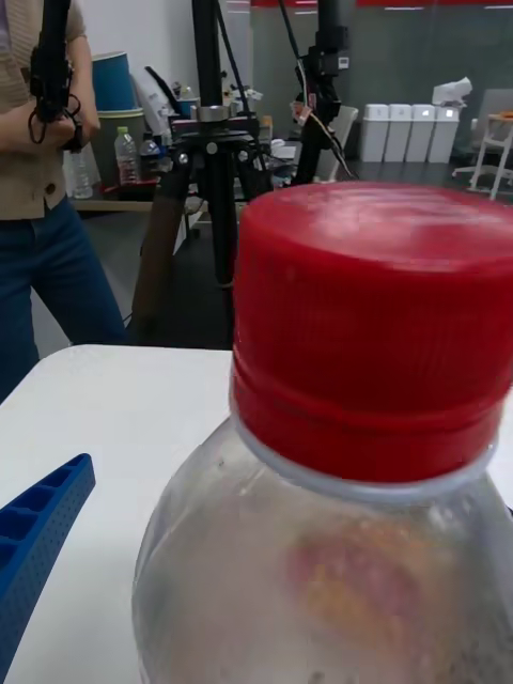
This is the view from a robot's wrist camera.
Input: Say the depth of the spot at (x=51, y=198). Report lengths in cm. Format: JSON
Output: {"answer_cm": 83.1}
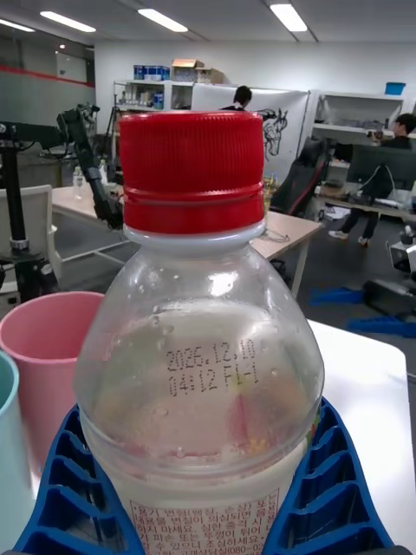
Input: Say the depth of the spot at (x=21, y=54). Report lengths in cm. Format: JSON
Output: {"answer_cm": 626.0}
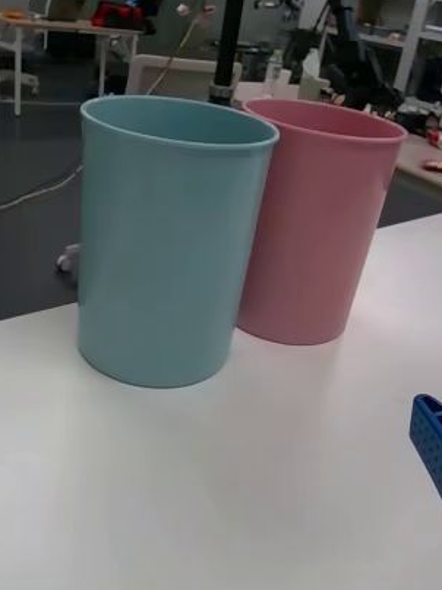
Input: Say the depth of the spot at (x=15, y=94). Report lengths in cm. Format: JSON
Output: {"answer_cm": 485.4}
